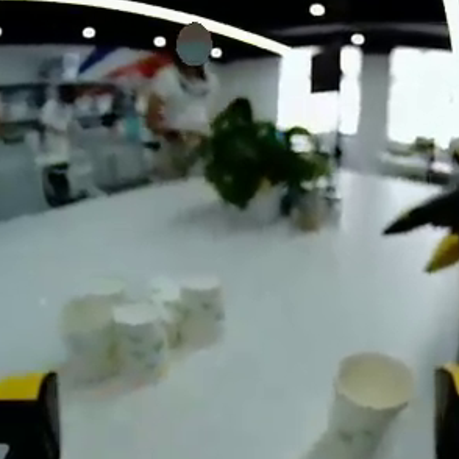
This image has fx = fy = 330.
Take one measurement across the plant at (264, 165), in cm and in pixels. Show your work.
Real size ≈ 27.6 cm
Endpoints: (210, 136), (304, 186)
Apparent size = √((304 − 210)² + (186 − 136)²) = 106 px
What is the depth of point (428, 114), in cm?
437.3
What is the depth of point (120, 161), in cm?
271.1
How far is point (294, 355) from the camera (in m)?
0.41
